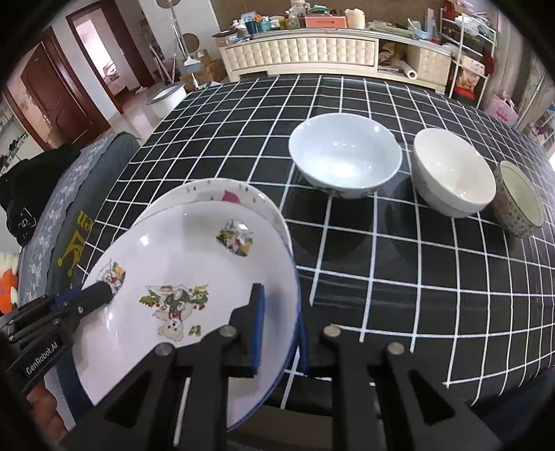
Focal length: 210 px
Input: Please estimate how far point (x=318, y=330) lies from the black-and-white checked table at (x=416, y=277). No need to be exact.
Output: 13 cm
Input: how far away is the black-and-white checked table at (x=416, y=277) from the camera in this shot
No need to be exact.
Output: 16 cm
Input: Range to point (x=128, y=245)? No need to be exact.
Output: 14 cm
Input: In three-dimensional space, how far apart are point (x=128, y=245) and point (x=288, y=312)? No need to be exact.
Output: 14 cm
Input: So how far is point (x=290, y=134) from point (x=229, y=213)? No need to be exact.
Output: 19 cm
Input: Tell me the distance from the camera to point (x=288, y=312). No need to be exact.
Output: 9 cm
Input: depth from camera for point (x=290, y=134)
No need to be exact.
Output: 27 cm
Input: In the actual world, point (x=385, y=315) is how far from point (x=291, y=283)? No need to be exact.
Output: 11 cm
